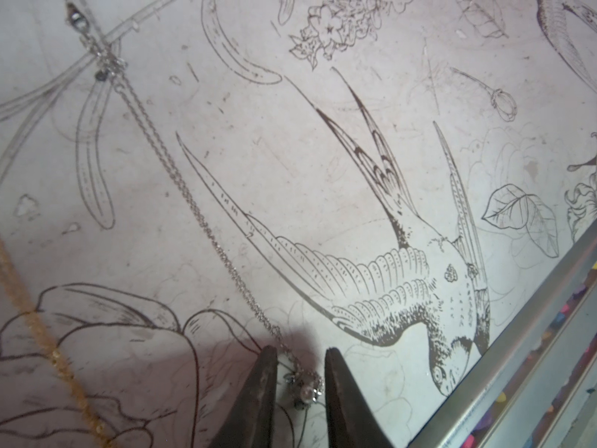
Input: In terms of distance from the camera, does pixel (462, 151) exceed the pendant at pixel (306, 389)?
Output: Yes.
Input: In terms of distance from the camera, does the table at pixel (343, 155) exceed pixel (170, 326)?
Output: Yes.
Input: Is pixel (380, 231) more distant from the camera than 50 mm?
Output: Yes.
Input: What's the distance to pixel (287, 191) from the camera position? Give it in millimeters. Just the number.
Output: 108
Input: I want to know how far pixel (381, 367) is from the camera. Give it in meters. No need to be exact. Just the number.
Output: 0.11
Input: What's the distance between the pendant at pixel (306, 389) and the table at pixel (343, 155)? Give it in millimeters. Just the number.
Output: 96
